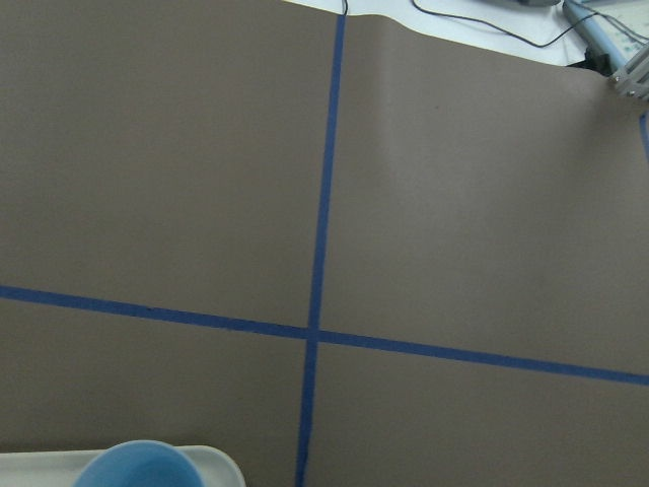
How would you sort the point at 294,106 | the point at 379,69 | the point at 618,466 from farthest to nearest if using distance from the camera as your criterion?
1. the point at 379,69
2. the point at 294,106
3. the point at 618,466

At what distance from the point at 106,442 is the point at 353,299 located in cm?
21.8

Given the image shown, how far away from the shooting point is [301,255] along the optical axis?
1.394ft

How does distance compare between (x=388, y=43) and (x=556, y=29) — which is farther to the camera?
(x=556, y=29)

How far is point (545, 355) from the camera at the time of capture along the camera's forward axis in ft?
1.42

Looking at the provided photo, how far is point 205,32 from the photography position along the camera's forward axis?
1.676 ft

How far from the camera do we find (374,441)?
1.216 ft

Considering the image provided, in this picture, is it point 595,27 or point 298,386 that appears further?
point 595,27

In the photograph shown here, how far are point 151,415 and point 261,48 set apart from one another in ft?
1.27

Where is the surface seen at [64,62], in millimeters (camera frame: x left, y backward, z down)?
(255, -459, -180)

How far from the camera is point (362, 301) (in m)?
0.42

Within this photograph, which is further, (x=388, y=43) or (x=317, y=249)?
(x=388, y=43)

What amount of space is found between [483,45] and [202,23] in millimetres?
467

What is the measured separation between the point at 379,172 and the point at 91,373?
1.027ft

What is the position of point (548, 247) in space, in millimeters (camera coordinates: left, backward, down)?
(-229, -484, 1)

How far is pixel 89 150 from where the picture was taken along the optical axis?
42.6cm

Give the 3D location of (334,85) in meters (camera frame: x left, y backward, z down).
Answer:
(-0.010, -0.516, -0.175)

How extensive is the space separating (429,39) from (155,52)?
1.050ft

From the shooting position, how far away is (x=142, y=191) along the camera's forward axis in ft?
1.38

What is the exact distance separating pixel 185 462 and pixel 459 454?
21.8 cm

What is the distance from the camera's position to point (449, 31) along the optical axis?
756mm

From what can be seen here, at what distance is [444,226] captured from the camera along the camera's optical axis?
0.47m

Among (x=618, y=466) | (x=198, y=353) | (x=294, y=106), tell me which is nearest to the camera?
(x=198, y=353)
